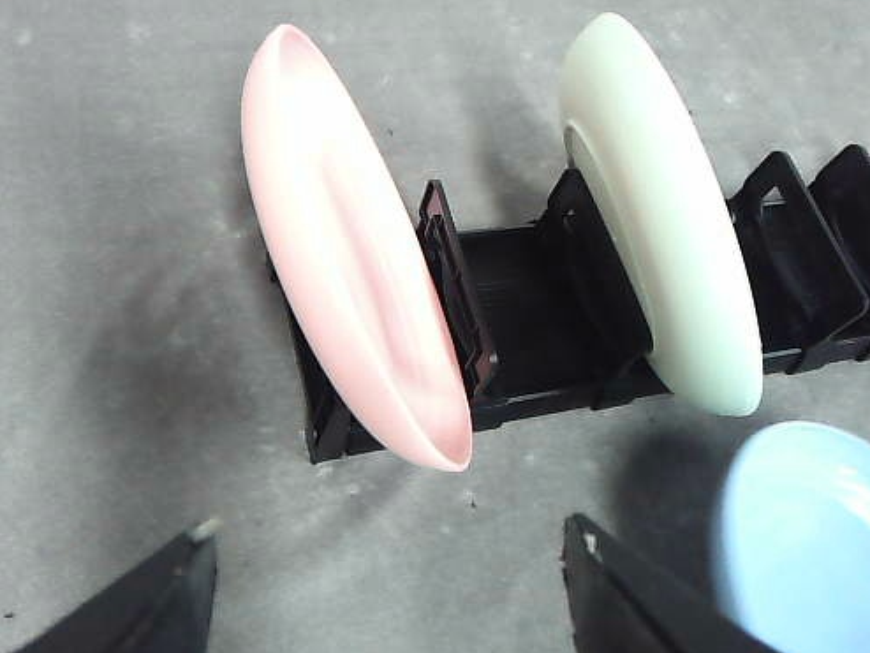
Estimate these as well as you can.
### For the blue plate located at (846,564), give the up-or-down offset from the gripper's boresight in the wrist image. Roughly is fine. Write numbers in words.
Down by eighteen centimetres.

### How far are you from the green plate located at (661,212)? Measure from the fingertips. Roughly is fine. Write numbers in words.
Twenty-three centimetres.

### What distance along the pointing axis separates the jaws from the rack located at (520,305)? Roughly is fine. Write numbers in words.
Thirty-three centimetres.

### Is the blue plate located at (846,564) to the gripper's left or to its right?
Right.

